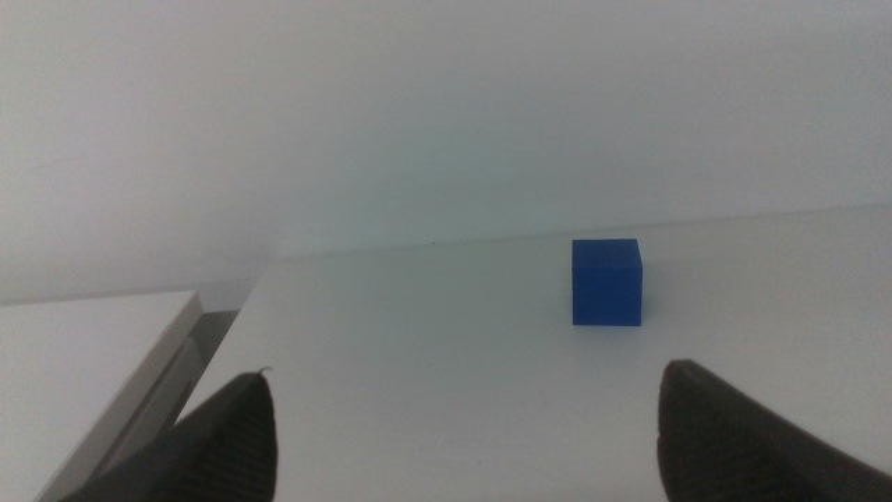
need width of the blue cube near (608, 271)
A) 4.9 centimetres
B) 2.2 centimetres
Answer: A) 4.9 centimetres
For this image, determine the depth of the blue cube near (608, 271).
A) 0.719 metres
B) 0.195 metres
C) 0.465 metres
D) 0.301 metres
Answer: C) 0.465 metres
